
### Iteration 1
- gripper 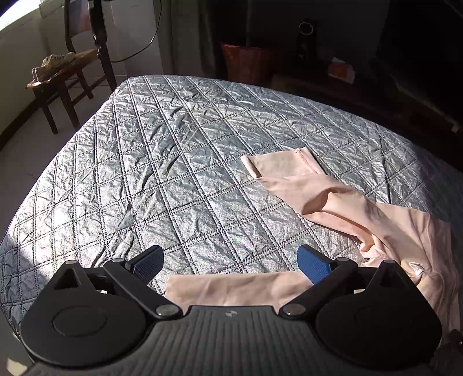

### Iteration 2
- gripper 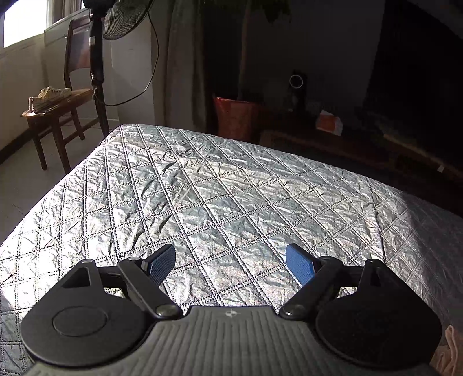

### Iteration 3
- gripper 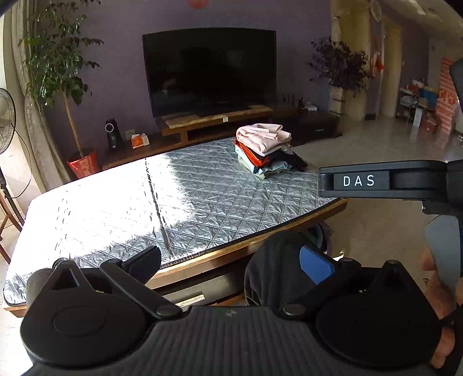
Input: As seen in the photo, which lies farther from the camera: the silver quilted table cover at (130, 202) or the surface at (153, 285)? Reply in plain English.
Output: Between the surface at (153, 285) and the silver quilted table cover at (130, 202), the one that lies farther from the camera is the silver quilted table cover at (130, 202).
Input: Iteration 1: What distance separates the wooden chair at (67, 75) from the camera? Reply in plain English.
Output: From where the picture was taken, the wooden chair at (67, 75) is about 0.688 meters away.
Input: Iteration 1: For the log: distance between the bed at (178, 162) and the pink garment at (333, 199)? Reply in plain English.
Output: The distance of the bed at (178, 162) from the pink garment at (333, 199) is about 0.231 meters.
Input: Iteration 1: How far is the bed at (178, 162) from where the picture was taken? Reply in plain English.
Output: The camera is separated from the bed at (178, 162) by 0.329 meters.
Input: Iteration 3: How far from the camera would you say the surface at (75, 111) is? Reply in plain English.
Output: The surface at (75, 111) sits 1.176 meters from the camera.
